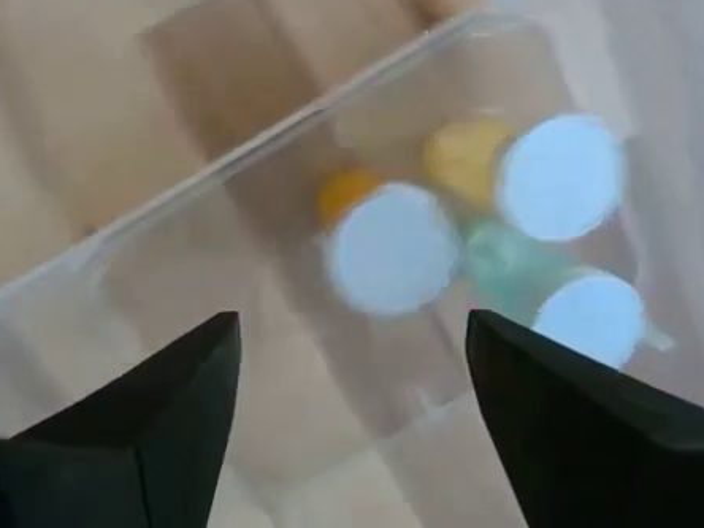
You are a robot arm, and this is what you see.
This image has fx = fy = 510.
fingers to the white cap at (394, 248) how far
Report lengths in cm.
1.9 cm
